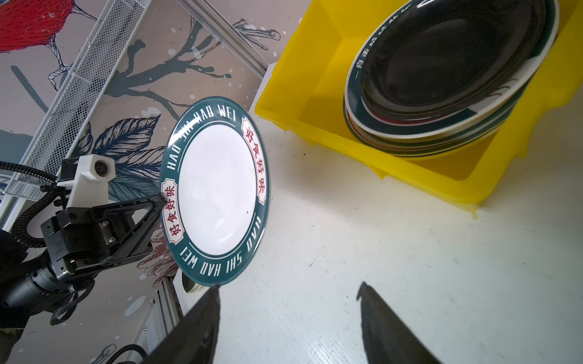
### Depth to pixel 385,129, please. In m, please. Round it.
0.22

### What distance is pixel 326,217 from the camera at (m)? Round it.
0.32

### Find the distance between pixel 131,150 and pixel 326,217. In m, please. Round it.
0.55

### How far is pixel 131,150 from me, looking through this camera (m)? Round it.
0.55

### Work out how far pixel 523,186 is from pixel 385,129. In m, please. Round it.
0.13

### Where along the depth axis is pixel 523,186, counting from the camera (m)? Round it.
0.19

